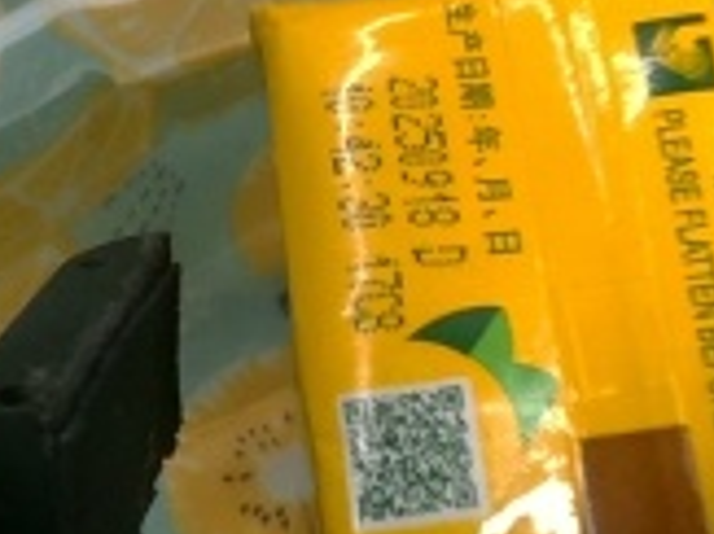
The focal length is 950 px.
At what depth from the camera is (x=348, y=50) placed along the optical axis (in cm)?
7.7

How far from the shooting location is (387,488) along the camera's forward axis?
2.77 inches

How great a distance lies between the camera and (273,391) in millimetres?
174

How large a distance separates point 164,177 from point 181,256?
0.61 inches

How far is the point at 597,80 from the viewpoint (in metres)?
0.076

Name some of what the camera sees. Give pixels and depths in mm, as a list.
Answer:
- yellow drink carton (571,352): 73 mm

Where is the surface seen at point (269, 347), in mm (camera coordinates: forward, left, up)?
(175, 16, -15)

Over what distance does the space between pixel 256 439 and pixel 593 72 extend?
113mm

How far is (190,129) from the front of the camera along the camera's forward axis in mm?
179

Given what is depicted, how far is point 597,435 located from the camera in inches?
2.82

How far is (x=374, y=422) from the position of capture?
0.071 metres

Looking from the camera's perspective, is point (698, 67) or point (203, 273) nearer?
point (698, 67)

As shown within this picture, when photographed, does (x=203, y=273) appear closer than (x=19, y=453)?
No

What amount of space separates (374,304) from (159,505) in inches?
4.40

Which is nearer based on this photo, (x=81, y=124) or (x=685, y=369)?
(x=685, y=369)

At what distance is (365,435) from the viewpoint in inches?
2.79

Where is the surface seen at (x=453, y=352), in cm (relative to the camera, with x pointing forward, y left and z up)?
(7.2, -0.7, -0.6)
